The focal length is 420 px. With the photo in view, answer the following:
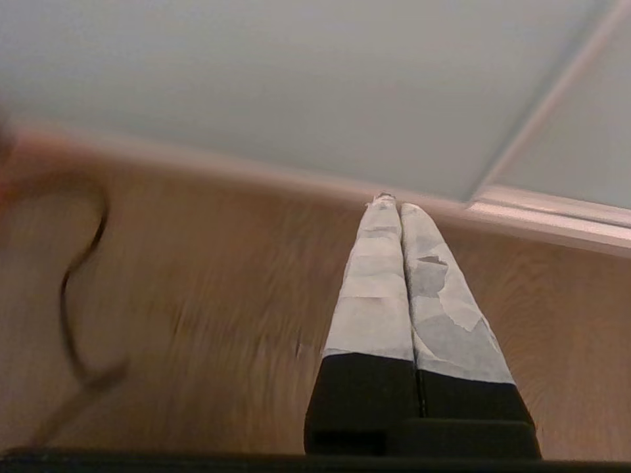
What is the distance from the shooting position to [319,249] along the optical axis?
80.5 centimetres

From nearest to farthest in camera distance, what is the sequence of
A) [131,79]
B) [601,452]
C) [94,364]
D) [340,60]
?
[340,60] < [131,79] < [601,452] < [94,364]

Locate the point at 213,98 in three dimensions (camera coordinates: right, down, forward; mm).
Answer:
(-132, -181, 572)

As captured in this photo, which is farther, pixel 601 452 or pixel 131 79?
pixel 601 452

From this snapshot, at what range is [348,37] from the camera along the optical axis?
1.278ft

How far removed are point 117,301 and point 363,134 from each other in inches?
22.13

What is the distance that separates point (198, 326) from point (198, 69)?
466 millimetres

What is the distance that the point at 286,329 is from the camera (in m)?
0.777

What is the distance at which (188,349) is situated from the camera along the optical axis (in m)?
0.787

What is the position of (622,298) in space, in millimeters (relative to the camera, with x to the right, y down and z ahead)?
(567, 115, 724)

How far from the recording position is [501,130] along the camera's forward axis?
46.7cm

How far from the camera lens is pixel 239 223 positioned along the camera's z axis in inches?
32.79

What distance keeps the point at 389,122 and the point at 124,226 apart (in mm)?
579

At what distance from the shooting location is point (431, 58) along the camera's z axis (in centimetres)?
38.7

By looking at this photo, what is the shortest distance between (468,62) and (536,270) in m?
0.517

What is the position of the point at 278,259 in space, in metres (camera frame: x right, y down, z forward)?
(-0.067, 0.043, 0.809)

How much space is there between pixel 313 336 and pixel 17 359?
0.537 m

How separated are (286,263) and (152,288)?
252 mm

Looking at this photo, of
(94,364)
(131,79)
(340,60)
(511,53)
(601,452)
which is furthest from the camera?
(94,364)

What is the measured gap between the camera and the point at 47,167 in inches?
35.38

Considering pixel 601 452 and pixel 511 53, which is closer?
pixel 511 53

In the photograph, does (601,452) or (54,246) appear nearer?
(601,452)

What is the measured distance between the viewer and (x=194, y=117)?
0.643 m
